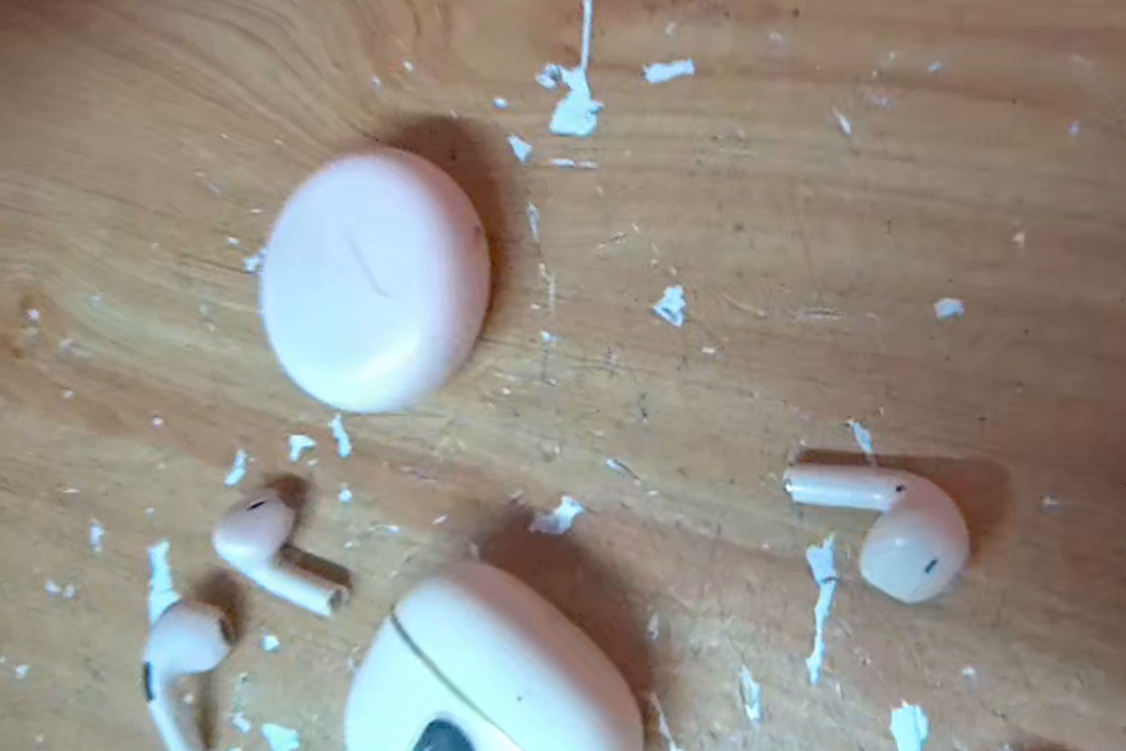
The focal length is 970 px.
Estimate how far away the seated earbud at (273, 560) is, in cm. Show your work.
Physical size ≈ 2.4 cm
Opposite edges: (239, 507), (305, 609)
Apparent size = √((305 − 239)² + (609 − 507)²) = 121 px
Distance = focal length × physical size / apparent size = 970 × 2.4 / 121 = 19.2 cm
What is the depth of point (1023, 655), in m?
0.157
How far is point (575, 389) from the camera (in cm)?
19.2
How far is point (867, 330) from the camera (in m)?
0.172
